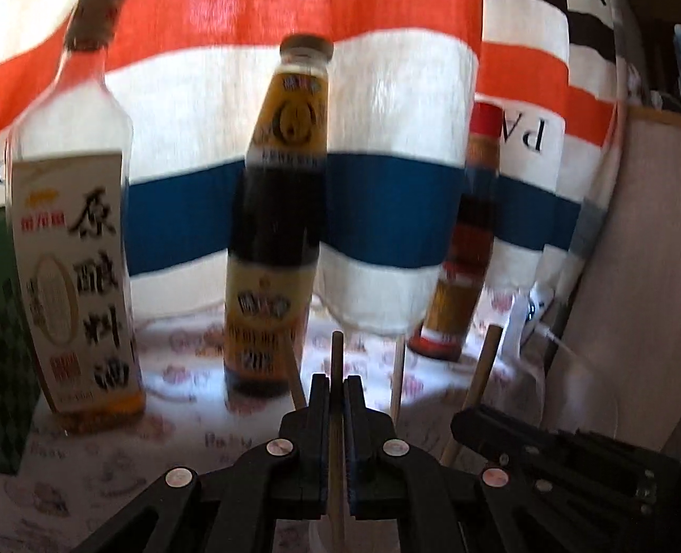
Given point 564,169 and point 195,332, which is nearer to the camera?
point 195,332

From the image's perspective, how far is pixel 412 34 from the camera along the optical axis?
0.457ft

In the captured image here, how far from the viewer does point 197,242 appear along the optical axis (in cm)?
20.0

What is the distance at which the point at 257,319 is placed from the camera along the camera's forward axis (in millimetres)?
194

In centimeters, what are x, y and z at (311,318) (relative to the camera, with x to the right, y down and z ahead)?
(-2.8, 4.0, 30.9)

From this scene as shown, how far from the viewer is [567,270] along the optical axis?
314mm

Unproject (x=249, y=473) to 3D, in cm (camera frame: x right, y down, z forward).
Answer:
(-2.1, 4.6, 6.4)

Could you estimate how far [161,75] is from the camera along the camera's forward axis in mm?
140

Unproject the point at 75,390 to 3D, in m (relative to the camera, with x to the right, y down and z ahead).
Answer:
(-0.147, 0.060, 0.127)

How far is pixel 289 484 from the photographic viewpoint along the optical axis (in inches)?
2.62

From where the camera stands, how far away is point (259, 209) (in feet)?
0.584

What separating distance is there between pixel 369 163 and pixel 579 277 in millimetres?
310

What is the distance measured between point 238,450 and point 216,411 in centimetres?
3.3

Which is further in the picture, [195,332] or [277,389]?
[195,332]

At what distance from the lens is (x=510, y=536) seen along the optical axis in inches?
1.68

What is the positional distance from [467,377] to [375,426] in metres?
0.228

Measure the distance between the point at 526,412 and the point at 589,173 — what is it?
11.48 inches

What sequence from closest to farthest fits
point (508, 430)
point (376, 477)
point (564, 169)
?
point (376, 477) < point (508, 430) < point (564, 169)

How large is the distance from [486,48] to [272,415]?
0.379 metres

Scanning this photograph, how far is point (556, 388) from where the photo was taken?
0.330 meters

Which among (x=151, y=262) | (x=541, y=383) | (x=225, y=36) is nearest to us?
(x=225, y=36)

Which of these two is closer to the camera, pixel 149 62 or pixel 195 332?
pixel 149 62

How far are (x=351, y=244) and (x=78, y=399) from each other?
18.7 centimetres
